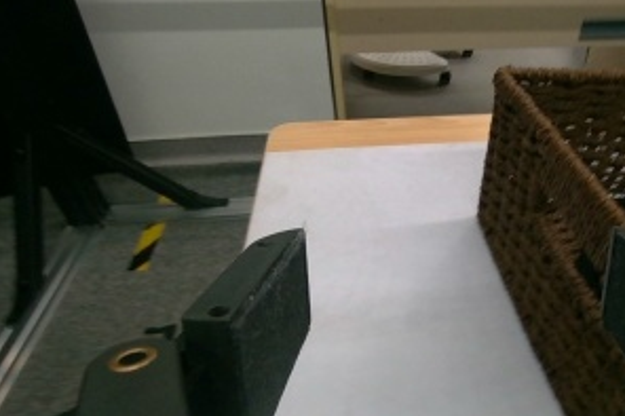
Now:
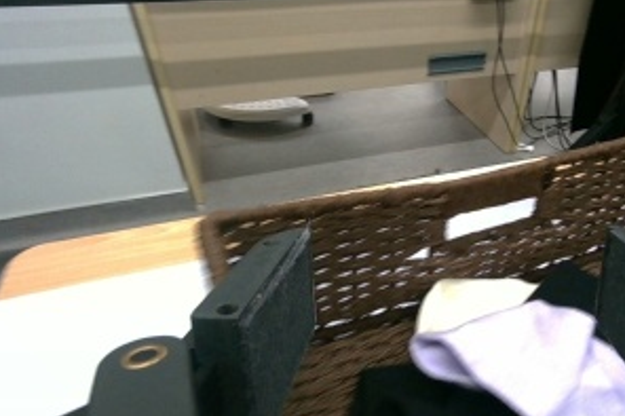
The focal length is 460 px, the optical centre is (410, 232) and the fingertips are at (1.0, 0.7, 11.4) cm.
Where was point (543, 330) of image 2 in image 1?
out of view
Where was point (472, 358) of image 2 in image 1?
out of view
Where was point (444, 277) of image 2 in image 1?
out of view
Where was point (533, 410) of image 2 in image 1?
out of view
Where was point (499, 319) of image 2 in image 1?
out of view
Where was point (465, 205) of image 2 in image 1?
out of view
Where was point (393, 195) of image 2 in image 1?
out of view
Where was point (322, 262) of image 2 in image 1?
[569, 133]
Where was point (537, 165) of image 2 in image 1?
out of view
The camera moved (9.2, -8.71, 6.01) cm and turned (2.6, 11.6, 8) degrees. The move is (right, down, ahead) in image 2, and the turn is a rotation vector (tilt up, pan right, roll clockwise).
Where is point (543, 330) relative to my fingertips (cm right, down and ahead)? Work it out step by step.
In image 1: out of view, so can't triangulate
Depth by eye ≈ 28.4 cm
Right of the camera = (x - centre x) * depth / focal length = (543 - 410) * 28.4 / 460 = 8.2 cm
Down from the camera = (y - centre y) * depth / focal length = (330 - 232) * 28.4 / 460 = 6.1 cm
From the fingertips = (right, down, depth) - fingertips = (8.2, 6.1, 28.4) - (1.0, 0.7, 11.4) = (7.2, 5.4, 17.0) cm
Is that point where the fingertips would close? no
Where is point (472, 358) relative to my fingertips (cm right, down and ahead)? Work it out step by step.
In image 1: out of view, so can't triangulate
Depth by eye ≈ 26.3 cm
Right of the camera = (x - centre x) * depth / focal length = (472 - 410) * 26.3 / 460 = 3.5 cm
Down from the camera = (y - centre y) * depth / focal length = (358 - 232) * 26.3 / 460 = 7.2 cm
From the fingertips = (right, down, depth) - fingertips = (3.5, 7.2, 26.3) - (1.0, 0.7, 11.4) = (2.5, 6.5, 14.9) cm
Is that point where the fingertips would close? no
